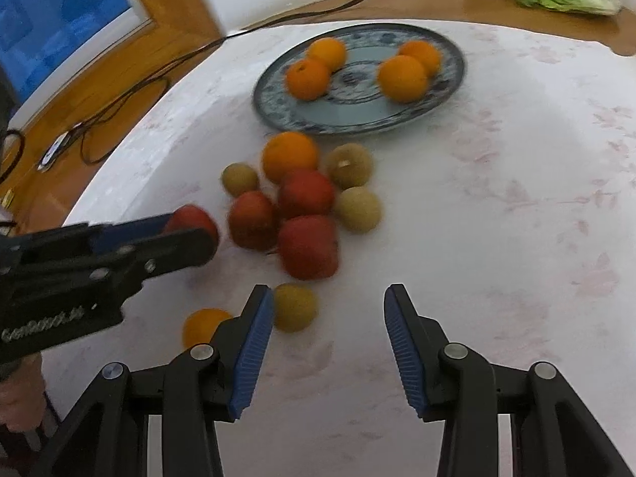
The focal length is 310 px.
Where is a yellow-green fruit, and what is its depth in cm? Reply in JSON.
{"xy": [348, 163], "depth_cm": 16.8}
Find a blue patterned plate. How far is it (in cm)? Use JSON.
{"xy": [354, 106], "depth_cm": 22.3}
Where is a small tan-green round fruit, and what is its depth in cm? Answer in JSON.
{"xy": [295, 302], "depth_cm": 13.4}
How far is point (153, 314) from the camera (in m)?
0.170
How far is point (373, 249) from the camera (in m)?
0.160
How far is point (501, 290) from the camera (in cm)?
12.9
